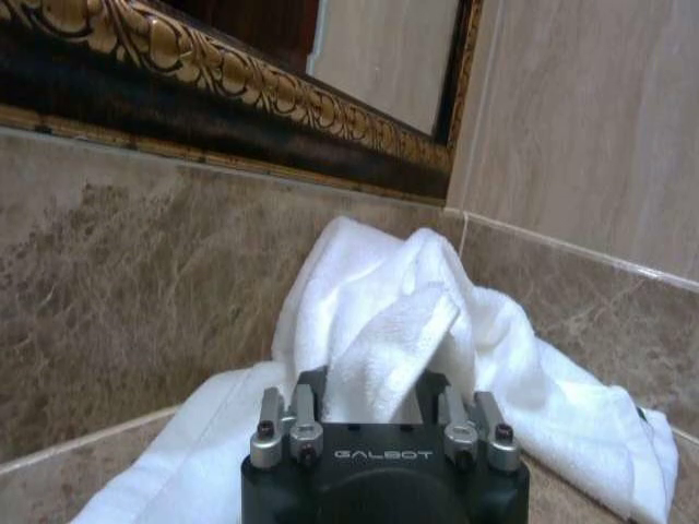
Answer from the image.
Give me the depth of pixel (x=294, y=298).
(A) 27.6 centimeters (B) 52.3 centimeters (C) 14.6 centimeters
A
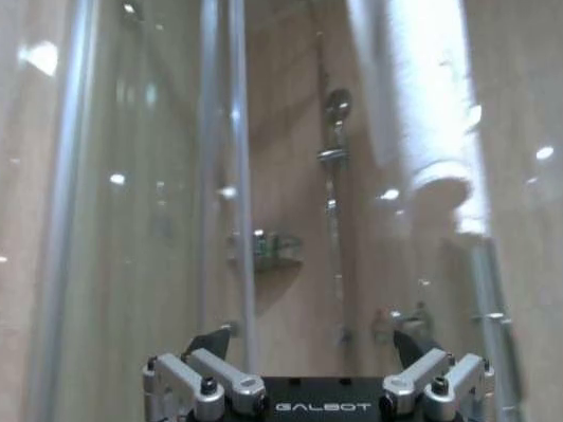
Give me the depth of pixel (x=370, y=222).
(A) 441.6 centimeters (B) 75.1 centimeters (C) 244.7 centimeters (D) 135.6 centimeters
D
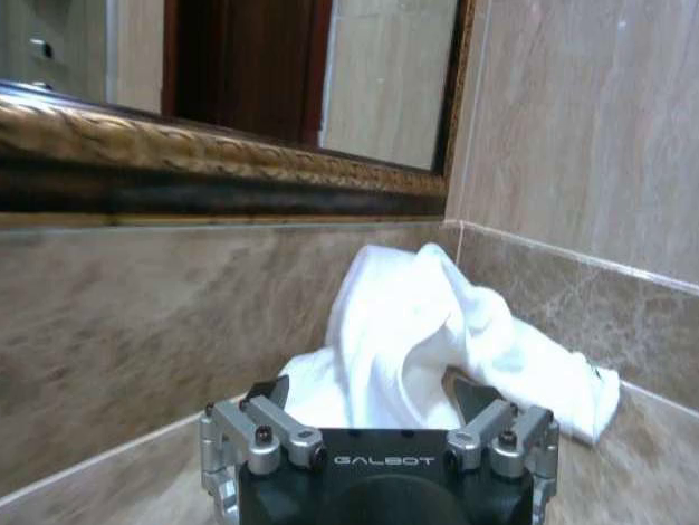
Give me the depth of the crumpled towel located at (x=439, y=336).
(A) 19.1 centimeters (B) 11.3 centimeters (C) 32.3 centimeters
C
